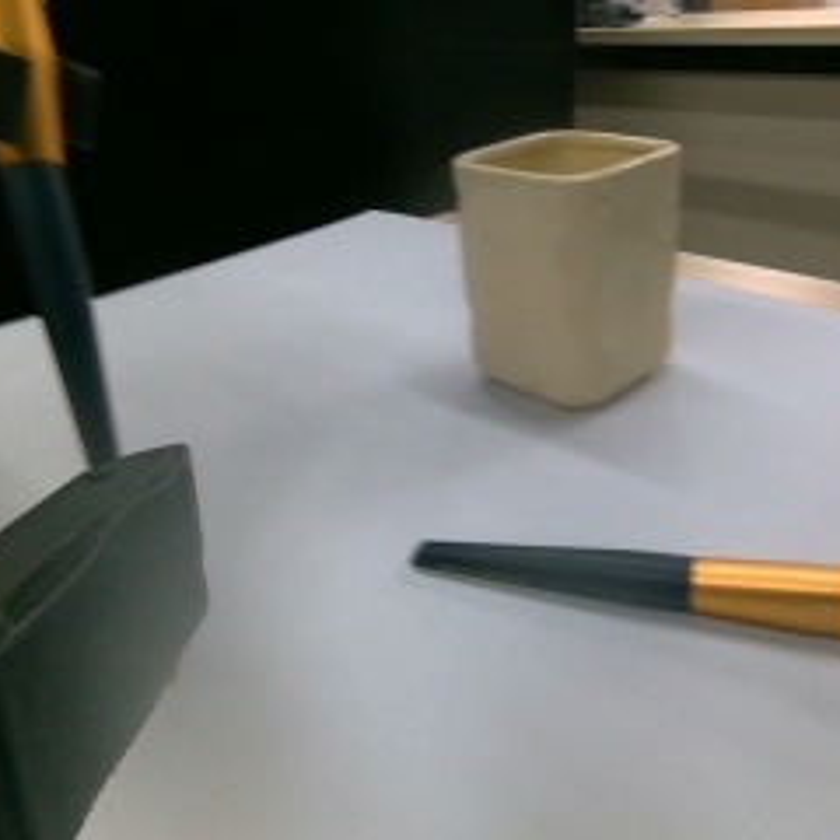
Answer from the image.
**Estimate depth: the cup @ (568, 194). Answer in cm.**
I'd say 29.6 cm.

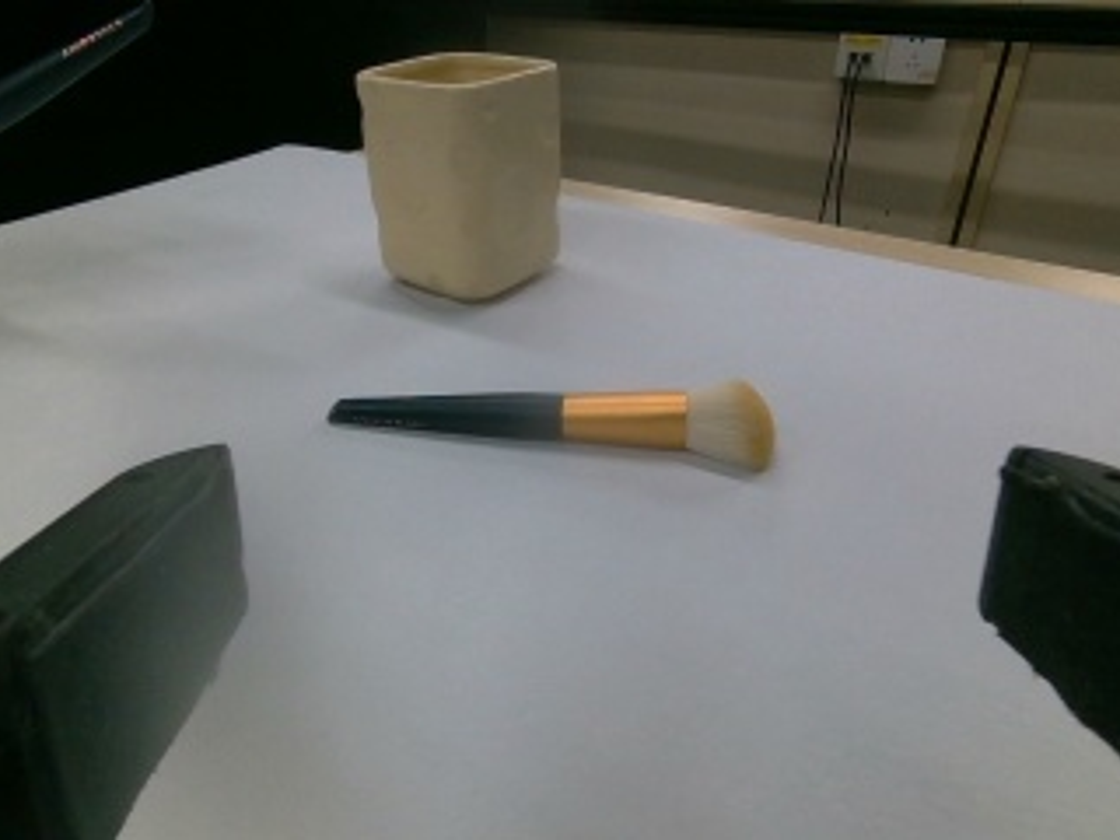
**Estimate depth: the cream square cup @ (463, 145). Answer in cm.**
I'd say 34.9 cm.

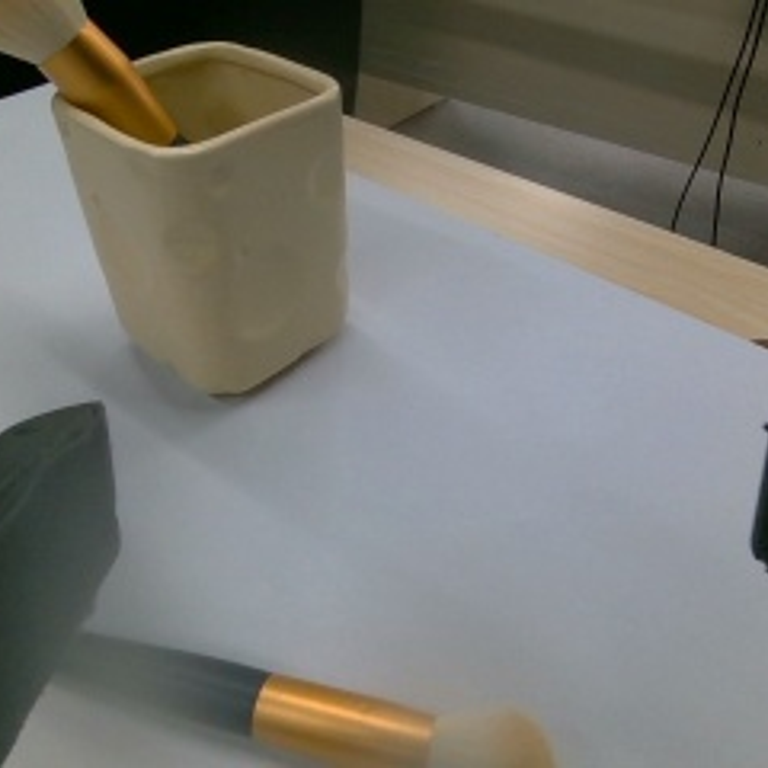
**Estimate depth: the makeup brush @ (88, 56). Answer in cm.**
I'd say 22.3 cm.

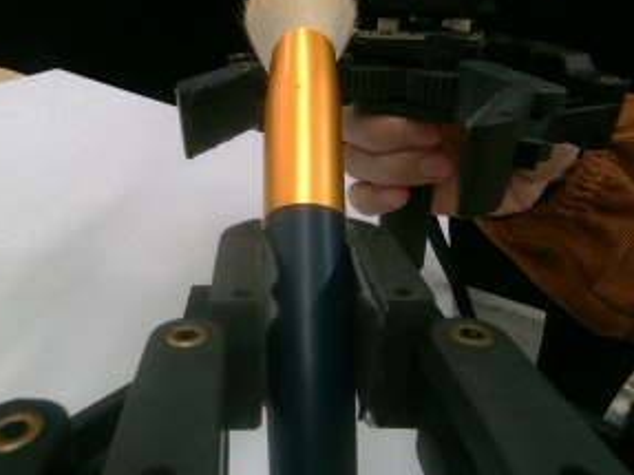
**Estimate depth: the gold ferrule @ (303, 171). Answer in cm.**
I'd say 8.5 cm.

